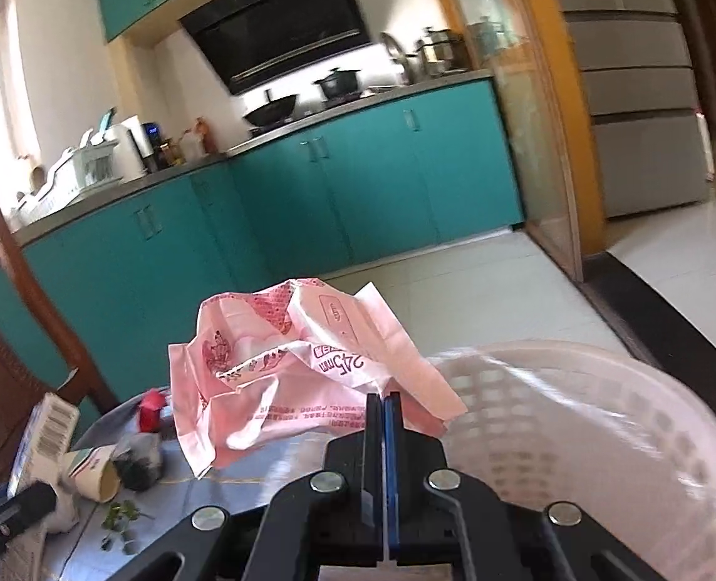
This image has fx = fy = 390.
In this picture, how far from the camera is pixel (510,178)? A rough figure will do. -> 166 centimeters
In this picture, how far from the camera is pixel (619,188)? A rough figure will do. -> 143 centimeters
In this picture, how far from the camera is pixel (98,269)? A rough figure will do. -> 88 centimeters
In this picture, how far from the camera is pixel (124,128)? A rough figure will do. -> 114 centimeters
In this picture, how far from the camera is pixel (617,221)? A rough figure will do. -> 152 centimeters
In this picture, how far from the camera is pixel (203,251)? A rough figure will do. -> 142 centimeters
